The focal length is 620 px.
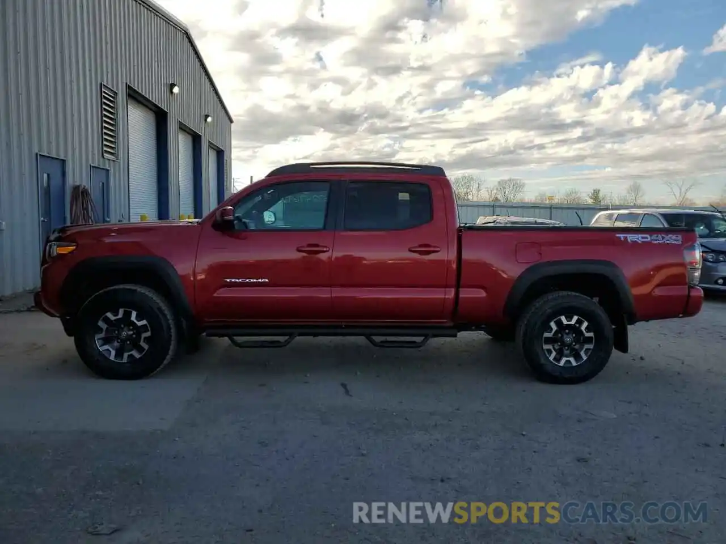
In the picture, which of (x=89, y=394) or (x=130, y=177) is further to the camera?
(x=130, y=177)

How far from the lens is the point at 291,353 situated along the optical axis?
6863 mm

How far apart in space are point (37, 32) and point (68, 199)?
10.5 feet

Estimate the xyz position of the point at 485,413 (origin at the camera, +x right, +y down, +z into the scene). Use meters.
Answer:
(0.98, 1.14, 5.00)

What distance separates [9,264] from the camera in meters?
10.4

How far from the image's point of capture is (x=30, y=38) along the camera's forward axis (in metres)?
10.9

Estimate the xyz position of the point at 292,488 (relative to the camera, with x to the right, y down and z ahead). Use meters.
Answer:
(-0.41, 1.27, 3.63)

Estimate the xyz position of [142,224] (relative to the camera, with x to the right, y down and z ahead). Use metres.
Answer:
(-2.11, -0.46, 5.96)

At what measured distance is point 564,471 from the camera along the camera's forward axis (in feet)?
12.8

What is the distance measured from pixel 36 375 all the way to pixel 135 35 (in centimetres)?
1323

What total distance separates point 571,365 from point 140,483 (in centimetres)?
389

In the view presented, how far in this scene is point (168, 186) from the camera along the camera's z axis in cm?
2023

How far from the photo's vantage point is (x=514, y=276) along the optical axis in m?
5.68

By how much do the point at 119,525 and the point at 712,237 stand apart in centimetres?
1162

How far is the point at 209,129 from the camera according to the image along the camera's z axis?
90.9 ft

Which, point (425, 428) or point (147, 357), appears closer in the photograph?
point (425, 428)

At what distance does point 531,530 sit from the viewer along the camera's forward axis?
321 centimetres

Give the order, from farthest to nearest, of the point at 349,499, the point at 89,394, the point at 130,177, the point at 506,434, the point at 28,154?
the point at 130,177 → the point at 28,154 → the point at 89,394 → the point at 506,434 → the point at 349,499

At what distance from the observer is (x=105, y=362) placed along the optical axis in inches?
224

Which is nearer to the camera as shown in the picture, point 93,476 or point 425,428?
point 93,476

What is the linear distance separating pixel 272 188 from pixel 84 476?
304 cm

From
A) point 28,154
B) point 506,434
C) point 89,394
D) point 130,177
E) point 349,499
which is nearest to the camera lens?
point 349,499

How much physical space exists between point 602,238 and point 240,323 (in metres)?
3.47
